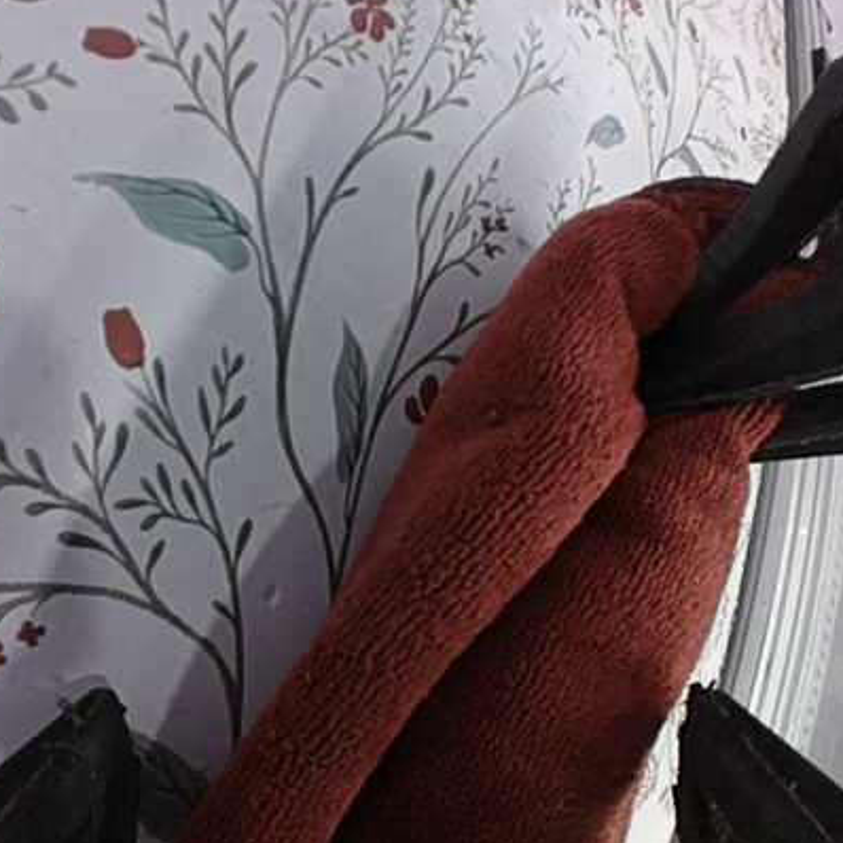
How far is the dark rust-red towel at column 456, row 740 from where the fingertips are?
1.0cm
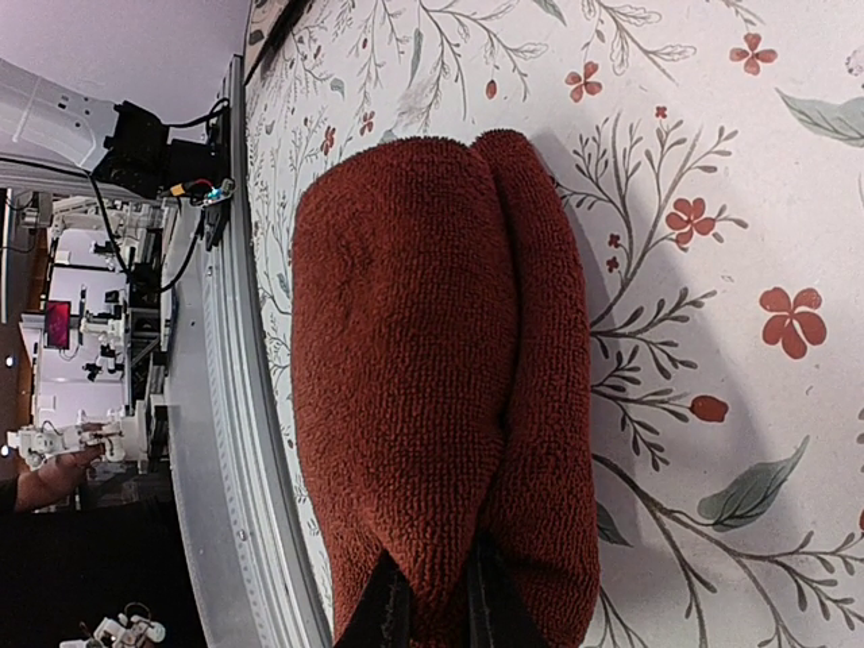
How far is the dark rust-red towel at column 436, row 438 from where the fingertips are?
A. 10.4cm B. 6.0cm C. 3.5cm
C
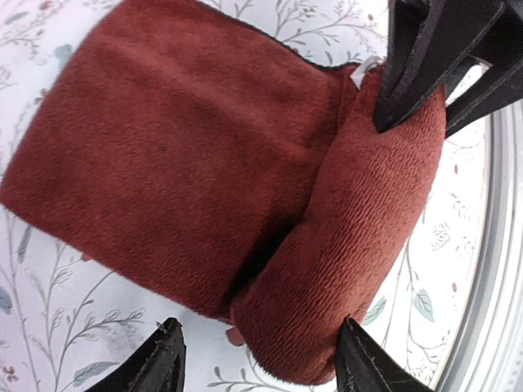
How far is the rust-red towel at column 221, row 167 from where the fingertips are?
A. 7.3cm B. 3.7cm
A
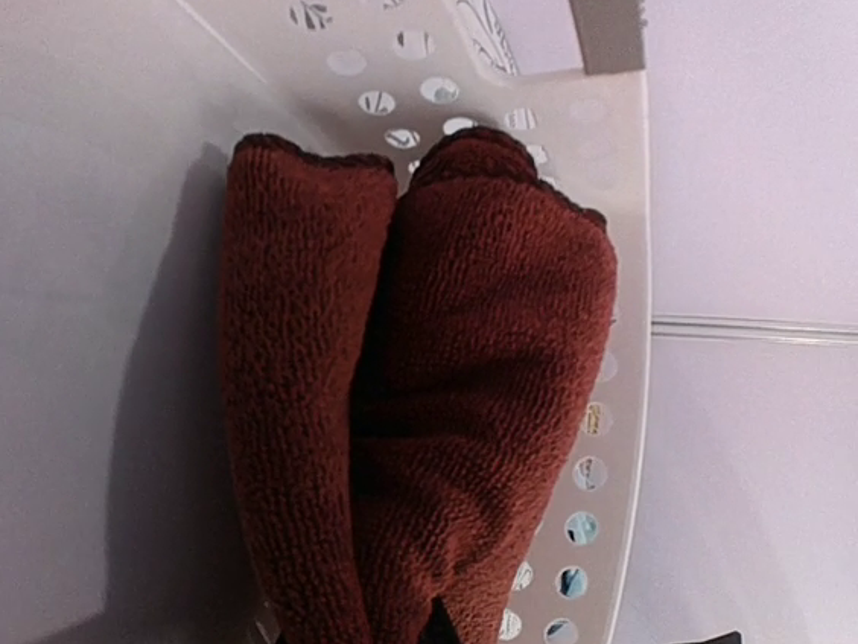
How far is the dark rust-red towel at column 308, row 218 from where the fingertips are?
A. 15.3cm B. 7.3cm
B
